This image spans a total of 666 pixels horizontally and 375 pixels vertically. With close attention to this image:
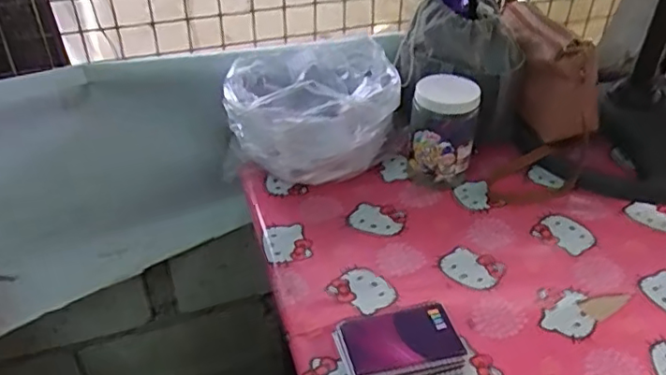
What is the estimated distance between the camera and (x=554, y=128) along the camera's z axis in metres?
0.998

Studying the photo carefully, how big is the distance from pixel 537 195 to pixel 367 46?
38.0 cm

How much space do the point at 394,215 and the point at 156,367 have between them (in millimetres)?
725

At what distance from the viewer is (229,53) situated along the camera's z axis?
0.995m

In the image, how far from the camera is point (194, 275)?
118.8cm

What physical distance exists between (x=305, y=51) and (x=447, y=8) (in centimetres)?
24.4

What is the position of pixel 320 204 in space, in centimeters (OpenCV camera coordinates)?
(-1.9, 2.6, 93.1)

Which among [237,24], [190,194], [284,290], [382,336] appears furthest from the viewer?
[190,194]

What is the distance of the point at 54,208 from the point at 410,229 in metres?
0.616

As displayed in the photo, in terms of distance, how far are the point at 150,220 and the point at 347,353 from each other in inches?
22.51

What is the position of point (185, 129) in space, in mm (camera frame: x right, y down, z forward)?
(-267, -105, 1085)

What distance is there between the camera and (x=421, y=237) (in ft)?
2.830

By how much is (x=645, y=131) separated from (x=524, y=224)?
31.5 cm

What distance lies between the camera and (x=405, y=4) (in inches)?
43.02

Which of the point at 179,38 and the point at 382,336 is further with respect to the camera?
the point at 179,38

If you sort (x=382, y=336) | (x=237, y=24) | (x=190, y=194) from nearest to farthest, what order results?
1. (x=382, y=336)
2. (x=237, y=24)
3. (x=190, y=194)

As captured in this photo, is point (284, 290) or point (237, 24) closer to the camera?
point (284, 290)

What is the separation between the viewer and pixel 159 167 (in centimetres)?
110.8

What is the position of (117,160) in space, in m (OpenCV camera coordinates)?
(-0.383, -0.048, 1.066)

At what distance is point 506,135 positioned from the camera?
41.77 inches

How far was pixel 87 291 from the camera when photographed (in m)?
1.079

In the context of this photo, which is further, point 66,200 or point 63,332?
point 63,332

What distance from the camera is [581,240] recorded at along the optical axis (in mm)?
857
